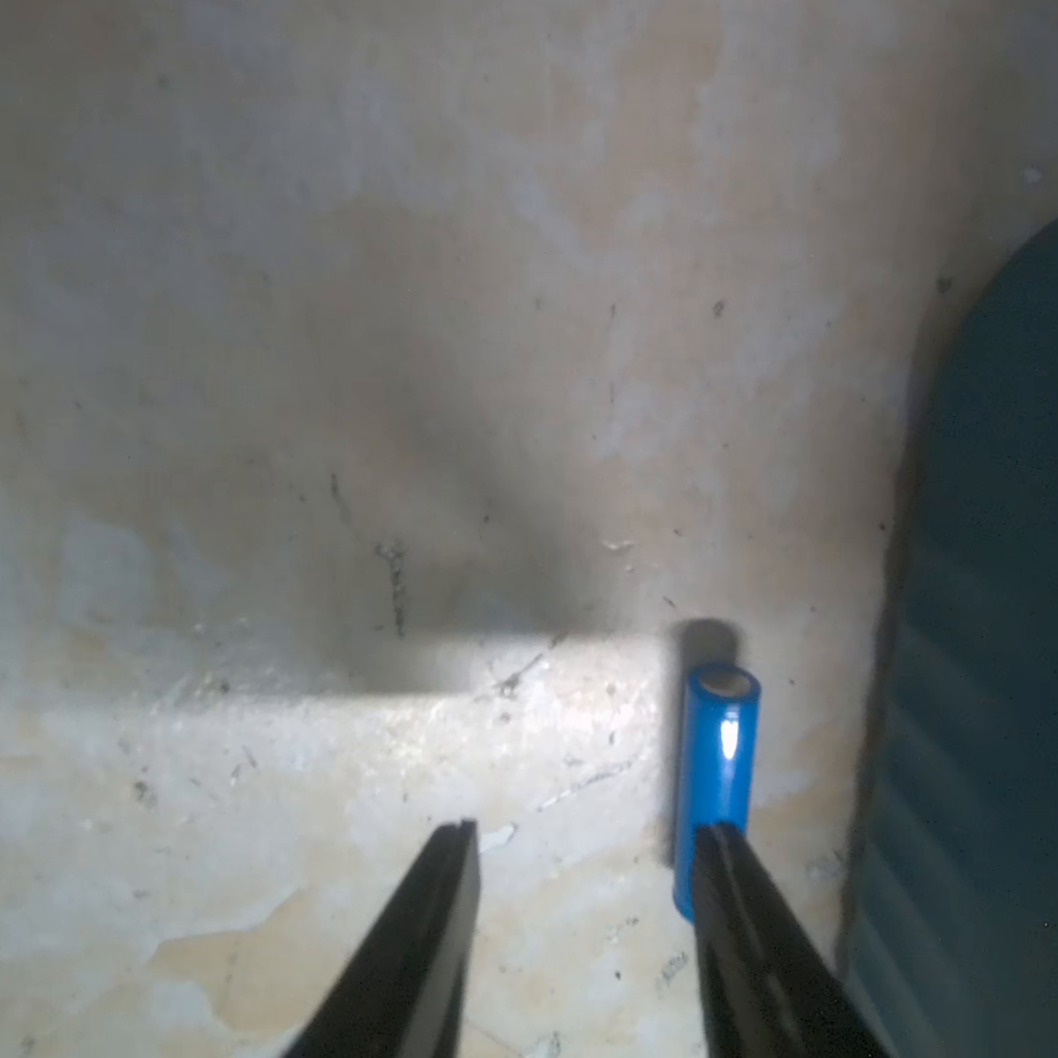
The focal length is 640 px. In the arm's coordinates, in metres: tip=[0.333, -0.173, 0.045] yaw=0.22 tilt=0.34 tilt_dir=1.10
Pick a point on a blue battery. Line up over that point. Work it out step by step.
Blue battery: at (720, 750)
Spot straight below the gripper: (572, 735)
Gap right in the image ≈ 0.025 m
Gap up in the image ≈ 0.001 m
Image right, in the arm's axes = (cos(yaw), sin(yaw)) = (cos(0.22), sin(0.22)) = (0.976, 0.218)
Image up, in the arm's axes = (-sin(yaw), cos(yaw)) = (-0.218, 0.976)
Move = gap right × image right + gap up × image up = 0.025 × (0.976, 0.218) + 0.001 × (-0.218, 0.976) = (0.024, 0.006) m
New position = tip + move = (0.333, -0.173) + (0.024, 0.006) = (0.357, -0.167) m
Length of the move = √(0.024² + 0.006²) = 0.025 m
Lined up before moving (within 0.02 m)? 0.025 ≥ 0.02, so no
